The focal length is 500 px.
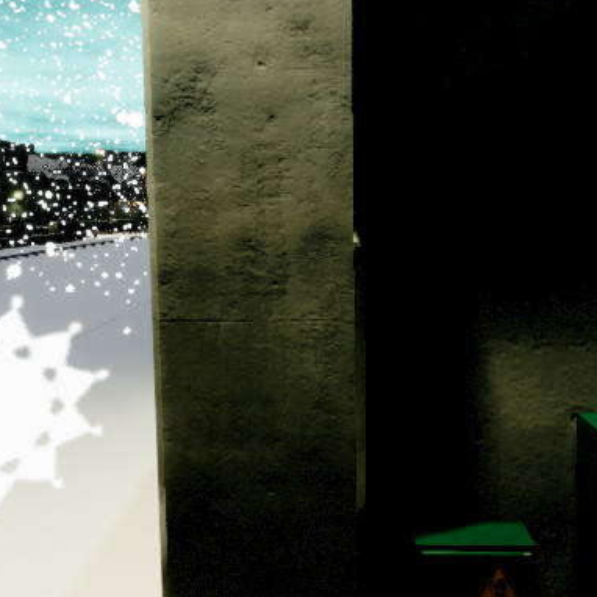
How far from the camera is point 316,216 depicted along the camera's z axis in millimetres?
2227

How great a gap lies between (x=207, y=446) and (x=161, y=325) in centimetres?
60

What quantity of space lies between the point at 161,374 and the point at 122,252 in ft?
125

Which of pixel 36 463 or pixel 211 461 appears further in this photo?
pixel 211 461

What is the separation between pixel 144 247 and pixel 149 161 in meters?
42.0

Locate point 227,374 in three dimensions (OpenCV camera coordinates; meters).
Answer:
(-0.33, 0.33, 2.39)

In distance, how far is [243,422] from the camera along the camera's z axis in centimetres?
243

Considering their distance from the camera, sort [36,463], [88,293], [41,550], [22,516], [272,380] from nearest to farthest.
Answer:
[36,463] < [272,380] < [41,550] < [22,516] < [88,293]

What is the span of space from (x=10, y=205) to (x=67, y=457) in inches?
1783

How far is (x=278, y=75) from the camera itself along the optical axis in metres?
2.12

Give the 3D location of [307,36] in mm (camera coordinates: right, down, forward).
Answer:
(35, -1159, 2080)

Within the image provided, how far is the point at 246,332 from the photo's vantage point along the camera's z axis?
235 cm

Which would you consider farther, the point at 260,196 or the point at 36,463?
the point at 260,196

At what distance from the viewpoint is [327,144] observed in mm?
2162

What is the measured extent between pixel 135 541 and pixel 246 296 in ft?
11.3

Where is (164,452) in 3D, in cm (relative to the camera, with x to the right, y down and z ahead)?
(-63, 70, 248)

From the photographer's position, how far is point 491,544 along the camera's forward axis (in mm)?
2496

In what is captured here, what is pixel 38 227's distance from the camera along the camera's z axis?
47713mm

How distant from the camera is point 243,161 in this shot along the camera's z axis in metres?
2.20

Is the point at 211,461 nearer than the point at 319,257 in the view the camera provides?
No

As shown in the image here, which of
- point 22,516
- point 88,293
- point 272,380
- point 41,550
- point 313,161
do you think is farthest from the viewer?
point 88,293

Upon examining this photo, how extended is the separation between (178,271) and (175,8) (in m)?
1.17

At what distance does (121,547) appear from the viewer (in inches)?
184
